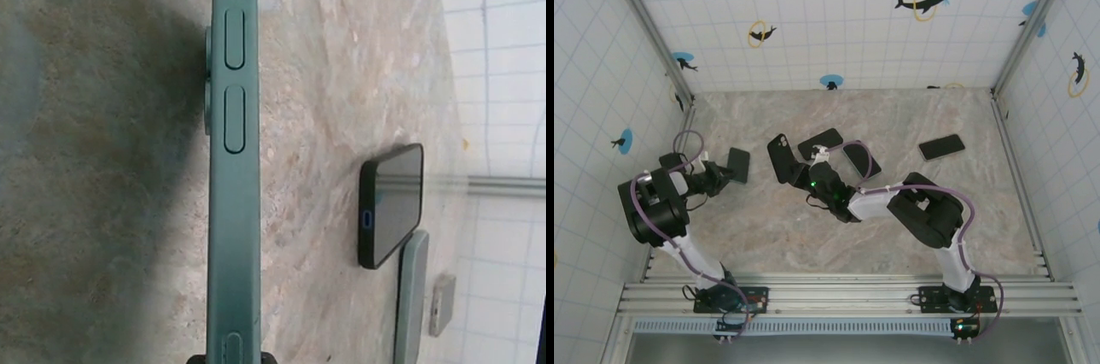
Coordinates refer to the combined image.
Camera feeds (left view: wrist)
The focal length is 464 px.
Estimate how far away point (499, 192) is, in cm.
92.6
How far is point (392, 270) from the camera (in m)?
0.40
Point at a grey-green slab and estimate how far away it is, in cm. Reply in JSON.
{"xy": [411, 306], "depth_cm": 42.9}
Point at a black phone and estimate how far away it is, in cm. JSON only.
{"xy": [392, 204], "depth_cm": 33.1}
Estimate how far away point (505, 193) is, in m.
0.92
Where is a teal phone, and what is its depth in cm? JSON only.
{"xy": [234, 171], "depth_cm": 7.5}
